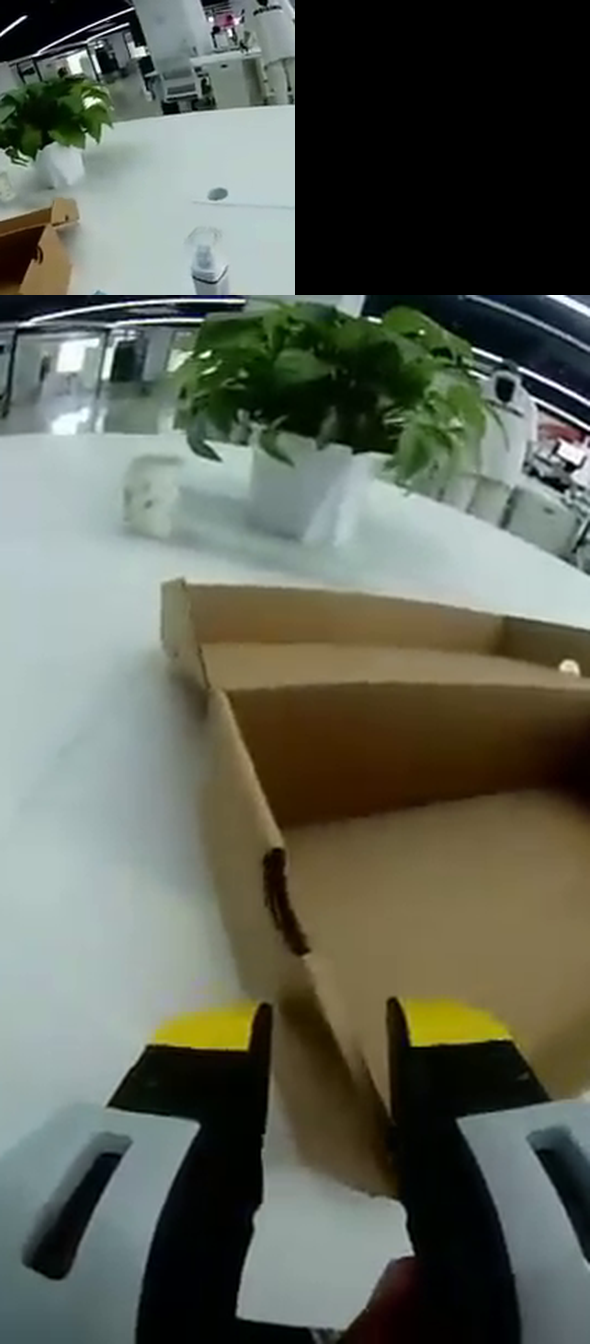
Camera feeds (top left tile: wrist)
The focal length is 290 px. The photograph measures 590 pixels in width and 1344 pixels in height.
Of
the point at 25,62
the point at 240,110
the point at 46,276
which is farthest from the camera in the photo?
the point at 25,62

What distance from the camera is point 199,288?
244mm

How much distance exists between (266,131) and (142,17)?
5.153m

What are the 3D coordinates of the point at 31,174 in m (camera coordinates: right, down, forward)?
(-0.416, 0.091, 0.998)

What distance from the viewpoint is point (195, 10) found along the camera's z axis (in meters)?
5.136

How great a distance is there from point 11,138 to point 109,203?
318 millimetres

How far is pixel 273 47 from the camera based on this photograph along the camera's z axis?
2.343 meters

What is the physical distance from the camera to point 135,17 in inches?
225.23

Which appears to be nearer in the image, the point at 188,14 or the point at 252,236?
the point at 252,236

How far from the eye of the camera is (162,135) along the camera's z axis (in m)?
0.973

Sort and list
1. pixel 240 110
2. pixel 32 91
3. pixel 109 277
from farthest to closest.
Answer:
pixel 240 110 > pixel 32 91 > pixel 109 277

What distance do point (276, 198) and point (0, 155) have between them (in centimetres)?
159.0

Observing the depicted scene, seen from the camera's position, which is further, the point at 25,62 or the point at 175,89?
the point at 25,62

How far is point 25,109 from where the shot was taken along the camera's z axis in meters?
0.680

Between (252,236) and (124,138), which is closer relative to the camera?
(252,236)

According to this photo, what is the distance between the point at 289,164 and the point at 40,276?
0.503m

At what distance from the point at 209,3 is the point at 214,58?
11.349 feet

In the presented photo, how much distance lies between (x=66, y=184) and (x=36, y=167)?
0.313 ft

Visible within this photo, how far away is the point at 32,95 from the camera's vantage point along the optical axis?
0.676m

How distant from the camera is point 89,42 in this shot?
18.820 feet

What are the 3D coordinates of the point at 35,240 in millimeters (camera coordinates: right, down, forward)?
(-170, 139, 409)

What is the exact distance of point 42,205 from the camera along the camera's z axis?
70.5cm

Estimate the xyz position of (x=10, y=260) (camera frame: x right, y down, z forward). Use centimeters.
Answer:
(-22.4, 18.2, 41.7)
